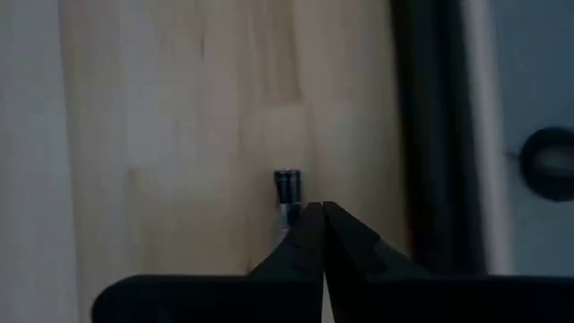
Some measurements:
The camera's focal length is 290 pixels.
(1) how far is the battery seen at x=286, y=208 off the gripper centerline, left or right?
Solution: I'd say 12 mm left.
